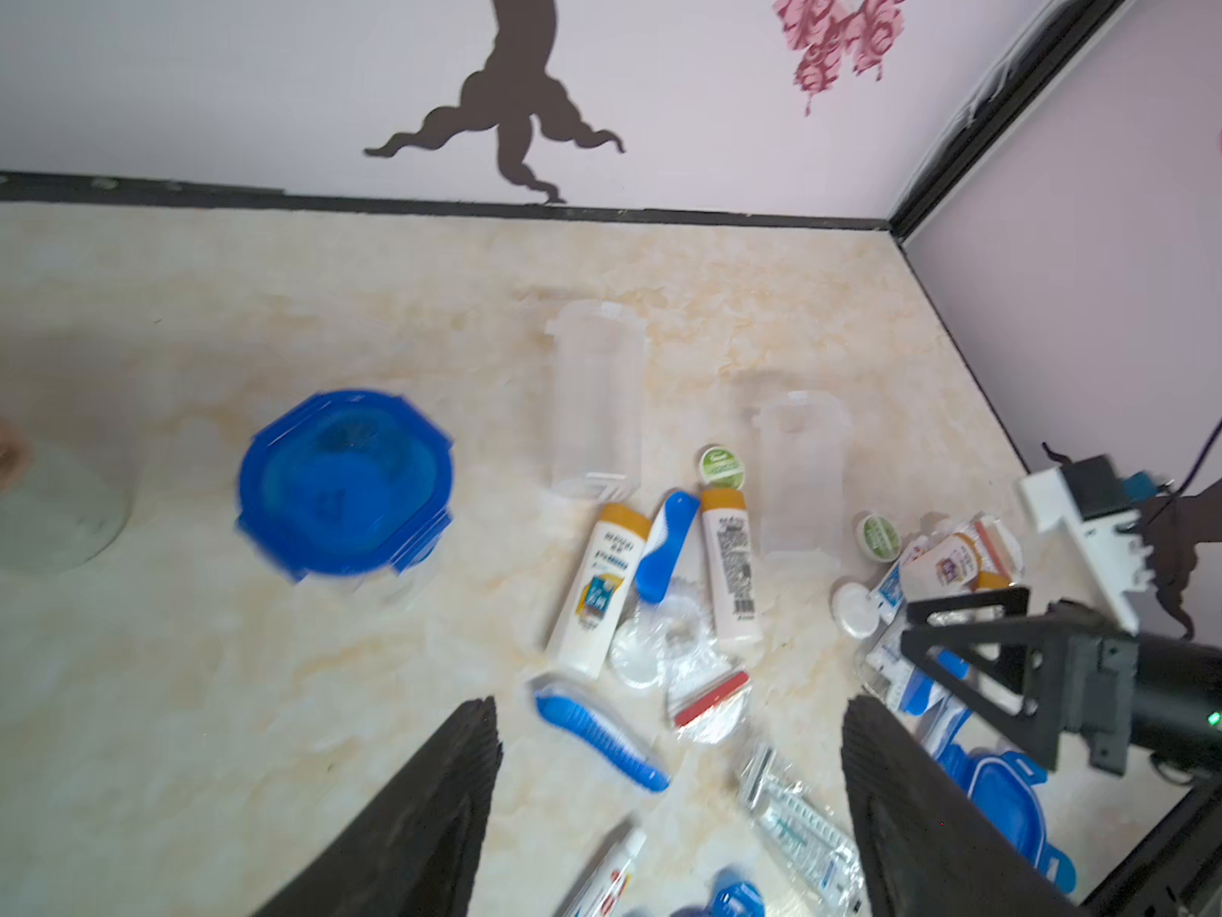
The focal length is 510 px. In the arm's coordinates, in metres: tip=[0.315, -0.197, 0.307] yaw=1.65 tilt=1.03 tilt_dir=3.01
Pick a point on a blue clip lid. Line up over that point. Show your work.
Blue clip lid: pixel (344, 480)
Where the gripper would land: (518, 750)
Gap right in the picture ≈ -0.104 m
Gap up in the picture ≈ 0.100 m
Picture right, in the arm's axes = (cos(yaw), sin(yaw)) = (cos(1.65), sin(1.65)) = (-0.079, 0.997)
Picture up, in the arm's axes = (-sin(yaw), cos(yaw)) = (-0.997, -0.079)
Move = gap right × picture right + gap up × picture up = -0.104 × (-0.079, 0.997) + 0.100 × (-0.997, -0.079) = (-0.091, -0.112) m
Goal = tip + move = (0.315, -0.197) + (-0.091, -0.112) = (0.224, -0.309) m
Length of the move = √((-0.091)² + (-0.112)²) = 0.144 m
Already lined up (within 0.02 m)? 0.144 ≥ 0.02, so no
